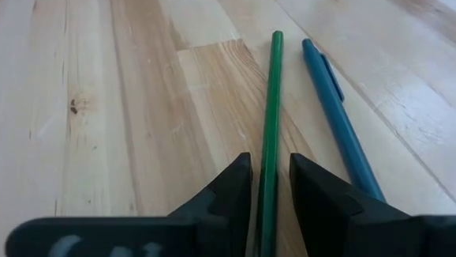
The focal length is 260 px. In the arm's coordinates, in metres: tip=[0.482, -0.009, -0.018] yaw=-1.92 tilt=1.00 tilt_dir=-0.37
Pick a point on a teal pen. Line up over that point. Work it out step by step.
Teal pen: pixel (334, 111)
Going straight down, the gripper lands at: (268, 165)
Offset right in the picture ≈ 0.024 m
Offset up in the picture ≈ 0.012 m
Picture right, in the arm's axes = (cos(yaw), sin(yaw)) = (cos(-1.92), sin(-1.92)) = (-0.342, -0.940)
Picture up, in the arm's axes = (-sin(yaw), cos(yaw)) = (0.940, -0.342)
Move = offset right × picture right + offset up × picture up = 0.024 × (-0.342, -0.940) + 0.012 × (0.940, -0.342) = (0.003, -0.027) m
Target = tip + move = (0.482, -0.009) + (0.003, -0.027) = (0.485, -0.036) m
Distance to move = √(0.003² + (-0.027)²) = 0.027 m
Lined up to begin with (within 0.02 m)? 0.027 ≥ 0.02, so no
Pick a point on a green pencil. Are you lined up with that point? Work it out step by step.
Green pencil: pixel (271, 111)
Going straight down, the gripper lands at: (268, 165)
Offset right in the picture ≈ 0.000 m
Offset up in the picture ≈ 0.013 m
Picture right, in the arm's axes = (cos(yaw), sin(yaw)) = (cos(-1.92), sin(-1.92)) = (-0.342, -0.940)
Picture up, in the arm's axes = (-sin(yaw), cos(yaw)) = (0.940, -0.342)
Move = offset right × picture right + offset up × picture up = 0.000 × (-0.342, -0.940) + 0.013 × (0.940, -0.342) = (0.012, -0.004) m
Target = tip + move = (0.482, -0.009) + (0.012, -0.004) = (0.494, -0.013) m
Distance to move = √(0.012² + (-0.004)²) = 0.013 m
Lined up (within 0.02 m)? 0.013 < 0.02, so yes
